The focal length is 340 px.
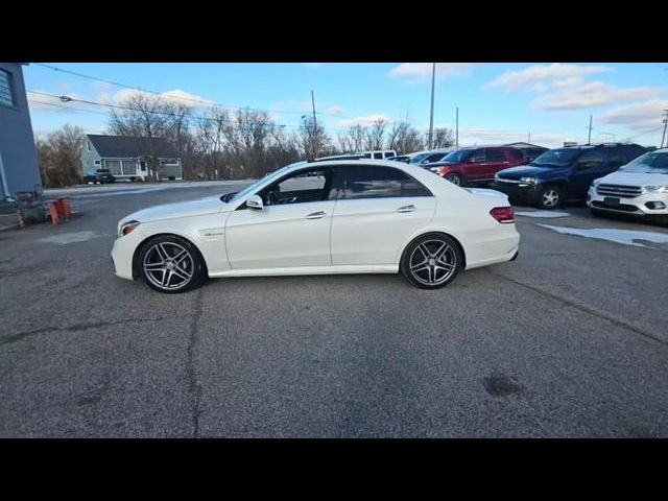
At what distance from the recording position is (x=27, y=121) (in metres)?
14.7

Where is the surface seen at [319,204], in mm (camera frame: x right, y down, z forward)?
(-168, -552, 4043)

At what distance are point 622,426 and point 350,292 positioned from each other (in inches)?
103

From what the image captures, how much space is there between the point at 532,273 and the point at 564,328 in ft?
5.56

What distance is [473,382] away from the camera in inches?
95.2

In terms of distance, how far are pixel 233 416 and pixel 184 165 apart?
64.9m

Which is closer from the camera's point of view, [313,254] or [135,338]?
[135,338]

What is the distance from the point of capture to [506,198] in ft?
14.7

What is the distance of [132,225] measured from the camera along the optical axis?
4.03 m

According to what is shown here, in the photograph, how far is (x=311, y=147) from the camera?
56.7 m

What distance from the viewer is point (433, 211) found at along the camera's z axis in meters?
4.05

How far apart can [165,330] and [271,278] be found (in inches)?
63.8

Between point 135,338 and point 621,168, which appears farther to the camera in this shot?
point 621,168

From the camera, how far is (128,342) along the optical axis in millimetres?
3010

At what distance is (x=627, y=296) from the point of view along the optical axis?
386 cm

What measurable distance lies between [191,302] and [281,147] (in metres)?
60.2

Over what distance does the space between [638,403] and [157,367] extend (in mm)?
3332

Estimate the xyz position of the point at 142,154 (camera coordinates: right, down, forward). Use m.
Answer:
(-30.25, -15.08, 53.69)

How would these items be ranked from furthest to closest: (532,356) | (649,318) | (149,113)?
(149,113), (649,318), (532,356)

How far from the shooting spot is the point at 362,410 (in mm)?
2143

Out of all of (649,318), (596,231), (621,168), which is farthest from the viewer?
(621,168)

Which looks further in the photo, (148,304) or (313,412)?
(148,304)

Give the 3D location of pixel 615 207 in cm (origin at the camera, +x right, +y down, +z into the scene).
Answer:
(652, -100, 788)
